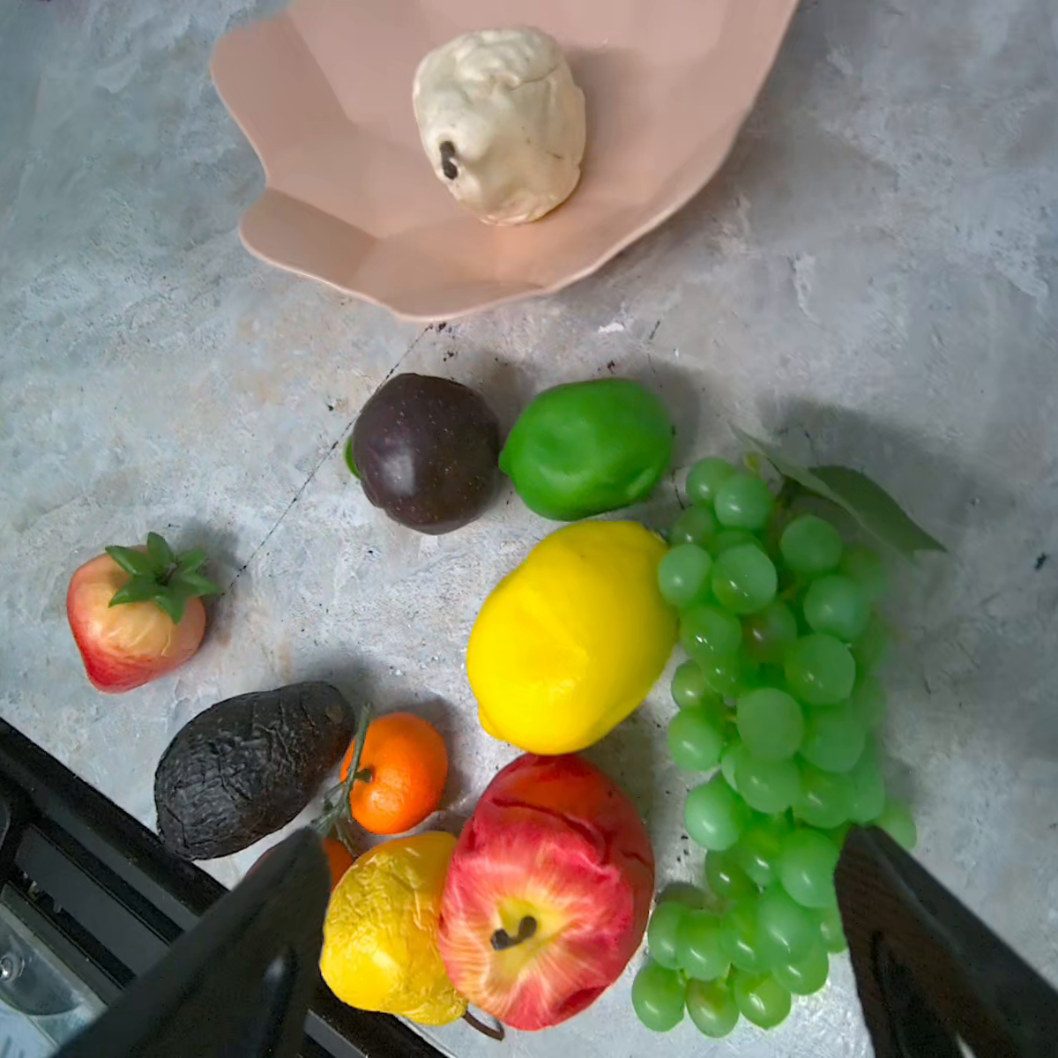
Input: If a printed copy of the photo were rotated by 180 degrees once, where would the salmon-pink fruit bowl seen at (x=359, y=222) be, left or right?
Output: right
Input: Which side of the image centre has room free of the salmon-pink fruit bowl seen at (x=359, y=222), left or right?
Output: right
